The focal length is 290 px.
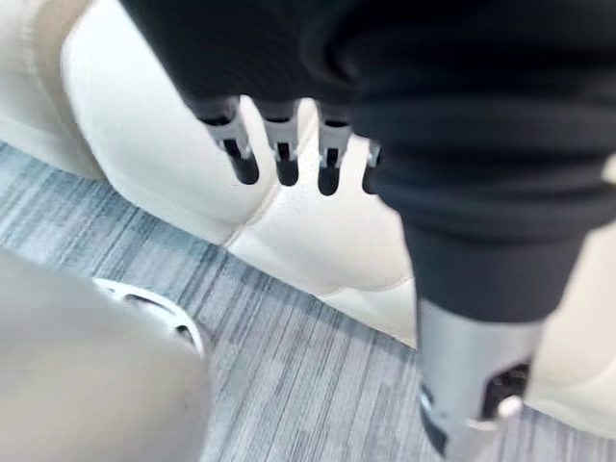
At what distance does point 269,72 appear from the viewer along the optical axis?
0.258 ft

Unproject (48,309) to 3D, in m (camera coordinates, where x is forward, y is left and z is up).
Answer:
(0.198, 0.183, -0.048)

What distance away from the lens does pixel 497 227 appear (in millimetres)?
62

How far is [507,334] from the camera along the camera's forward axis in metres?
0.079

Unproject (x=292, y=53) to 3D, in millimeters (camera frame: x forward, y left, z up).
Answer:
(70, 6, 45)

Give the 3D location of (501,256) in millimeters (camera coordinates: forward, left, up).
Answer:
(66, -43, -4)

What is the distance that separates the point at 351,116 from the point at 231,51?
3.5cm

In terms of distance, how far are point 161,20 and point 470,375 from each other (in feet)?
0.419

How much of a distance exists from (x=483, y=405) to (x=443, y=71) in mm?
100

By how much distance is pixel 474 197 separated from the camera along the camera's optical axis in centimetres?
6.1

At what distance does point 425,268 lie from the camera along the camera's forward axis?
0.081m

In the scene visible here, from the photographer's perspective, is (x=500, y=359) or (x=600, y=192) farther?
(x=500, y=359)

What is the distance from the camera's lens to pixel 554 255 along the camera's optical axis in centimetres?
6.5

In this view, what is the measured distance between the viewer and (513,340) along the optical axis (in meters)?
0.080

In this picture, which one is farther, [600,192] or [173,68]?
[173,68]

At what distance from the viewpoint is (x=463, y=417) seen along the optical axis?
10.0 cm

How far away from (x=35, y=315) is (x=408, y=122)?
0.817ft

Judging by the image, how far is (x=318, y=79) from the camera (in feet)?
0.252

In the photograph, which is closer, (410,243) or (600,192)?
(600,192)

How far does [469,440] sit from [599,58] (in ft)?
0.393
